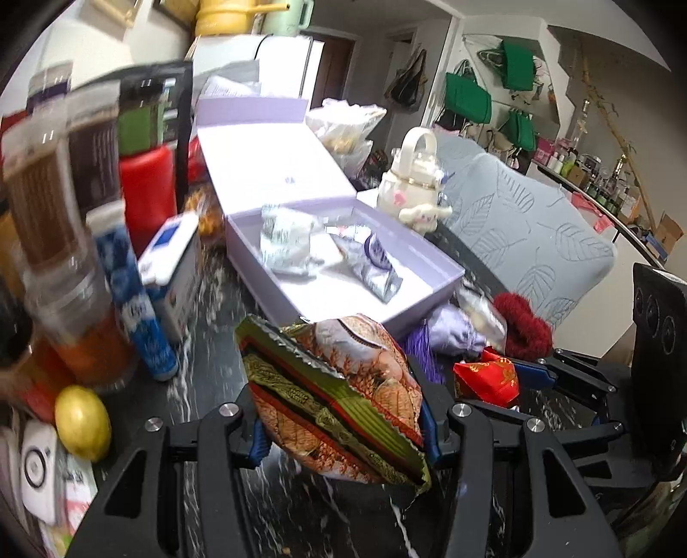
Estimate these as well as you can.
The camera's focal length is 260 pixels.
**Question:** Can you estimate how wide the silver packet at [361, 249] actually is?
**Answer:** 0.048 m

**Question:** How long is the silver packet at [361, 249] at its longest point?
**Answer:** 0.107 m

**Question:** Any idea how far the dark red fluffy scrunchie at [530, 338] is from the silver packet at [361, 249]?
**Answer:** 0.237 m

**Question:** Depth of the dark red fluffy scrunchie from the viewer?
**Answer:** 0.254 m

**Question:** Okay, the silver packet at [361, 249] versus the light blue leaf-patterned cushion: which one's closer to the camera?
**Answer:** The silver packet

